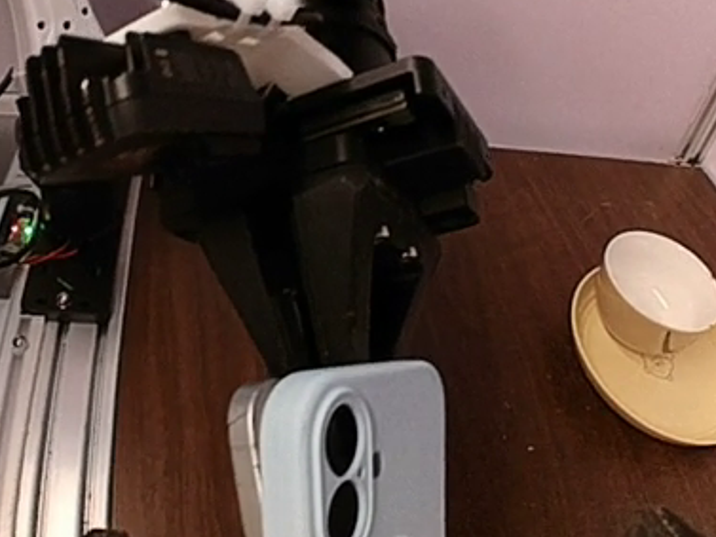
Which one is farther, camera-wise: the point at (584, 21) or the point at (162, 80)? Format: JSON

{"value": "point at (584, 21)"}

what is distance of the point at (152, 19) to the camera
(in centimeters) Format: JSON

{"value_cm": 12}

What is the distance between the camera and the point at (285, 462)? (in centimeters) Format: JSON

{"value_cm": 13}

What's the additional depth of the point at (470, 88) compared with the point at (629, 281)? (in centimeters) Format: JSON

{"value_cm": 22}

Say the depth of the point at (86, 238). (in centimeters) Format: JSON

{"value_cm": 48}

Estimate, in the real 3D scene, the distance from the point at (162, 80) to the point at (285, 462). (in centimeters) Format: JSON

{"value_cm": 8}

